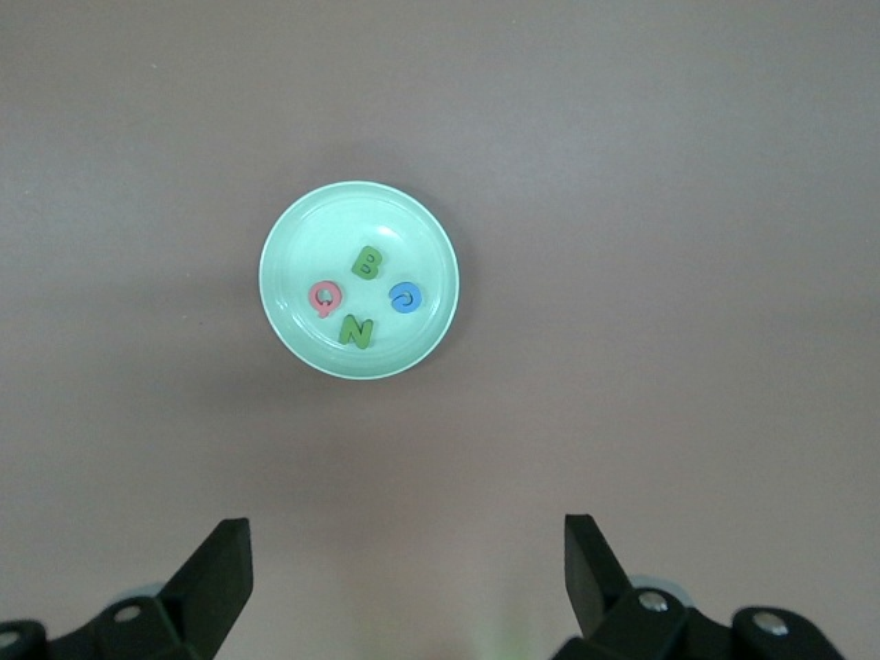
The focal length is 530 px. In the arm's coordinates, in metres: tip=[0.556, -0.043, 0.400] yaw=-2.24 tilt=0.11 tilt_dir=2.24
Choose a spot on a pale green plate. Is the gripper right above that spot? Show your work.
Pale green plate: pixel (352, 255)
Going straight down, the gripper lands at: (438, 305)
Gap right in the picture ≈ -0.086 m
Gap up in the picture ≈ 0.053 m
Picture right, in the arm's axes = (cos(yaw), sin(yaw)) = (cos(-2.24), sin(-2.24)) = (-0.620, -0.784)
Picture up, in the arm's axes = (-sin(yaw), cos(yaw)) = (0.784, -0.620)
Move = gap right × picture right + gap up × picture up = -0.086 × (-0.620, -0.784) + 0.053 × (0.784, -0.620) = (0.095, 0.035) m
Goal = tip + move = (0.556, -0.043) + (0.095, 0.035) = (0.651, -0.008) m
Length of the move = √(0.095² + 0.035²) = 0.101 m
Lined up (within 0.02 m)? 0.101 ≥ 0.02, so no
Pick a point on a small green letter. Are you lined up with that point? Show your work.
Small green letter: pixel (352, 330)
Going straight down, the gripper lands at: (438, 305)
Gap right in the picture ≈ -0.090 m
Gap up in the picture ≈ -0.025 m
Picture right, in the arm's axes = (cos(yaw), sin(yaw)) = (cos(-2.24), sin(-2.24)) = (-0.620, -0.784)
Picture up, in the arm's axes = (-sin(yaw), cos(yaw)) = (0.784, -0.620)
Move = gap right × picture right + gap up × picture up = -0.090 × (-0.620, -0.784) + (-0.025) × (0.784, -0.620) = (0.036, 0.086) m
Goal = tip + move = (0.556, -0.043) + (0.036, 0.086) = (0.592, 0.043) m
Length of the move = √(0.036² + 0.086²) = 0.093 m
Lined up (within 0.02 m)? 0.093 ≥ 0.02, so no
